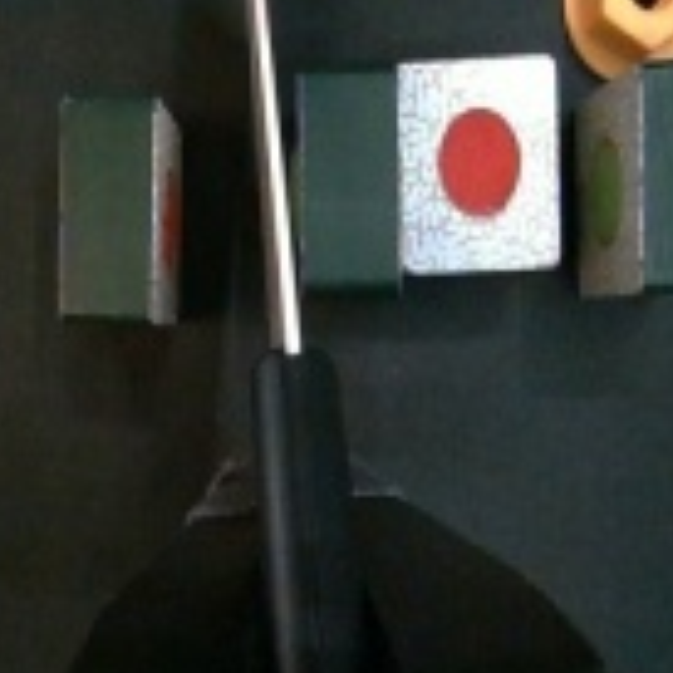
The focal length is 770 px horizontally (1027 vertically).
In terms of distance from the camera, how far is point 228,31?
0.207 m

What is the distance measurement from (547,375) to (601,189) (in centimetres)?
4.0

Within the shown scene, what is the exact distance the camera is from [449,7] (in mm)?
211

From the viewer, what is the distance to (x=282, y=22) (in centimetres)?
20.7

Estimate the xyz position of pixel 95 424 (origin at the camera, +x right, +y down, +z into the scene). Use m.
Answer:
(-0.065, 0.018, 0.201)

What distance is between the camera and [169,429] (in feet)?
0.664

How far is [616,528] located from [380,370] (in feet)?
0.231

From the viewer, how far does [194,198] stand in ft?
0.671

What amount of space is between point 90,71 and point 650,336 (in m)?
0.159

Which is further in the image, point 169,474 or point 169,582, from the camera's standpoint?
point 169,474

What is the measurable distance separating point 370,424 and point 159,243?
70mm

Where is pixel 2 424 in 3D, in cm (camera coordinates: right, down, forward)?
(-9.0, 1.8, 19.9)

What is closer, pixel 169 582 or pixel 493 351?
pixel 169 582

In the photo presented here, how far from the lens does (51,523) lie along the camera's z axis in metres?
0.199

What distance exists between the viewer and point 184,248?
0.669ft

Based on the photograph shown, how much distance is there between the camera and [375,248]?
174mm

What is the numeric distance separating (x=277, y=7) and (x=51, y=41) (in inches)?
2.40

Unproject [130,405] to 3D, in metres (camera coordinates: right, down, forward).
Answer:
(-0.055, 0.014, 0.202)

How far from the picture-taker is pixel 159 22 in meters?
0.205

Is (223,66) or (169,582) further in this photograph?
(223,66)

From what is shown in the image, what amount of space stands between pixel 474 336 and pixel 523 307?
0.047 ft
